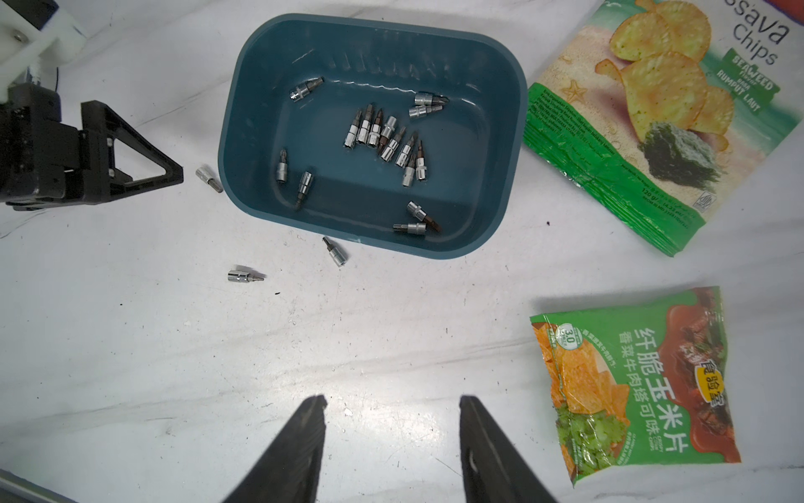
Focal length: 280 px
How much space is there between your fingertips and the snack bag at x=635, y=364?
Answer:
24.7 centimetres
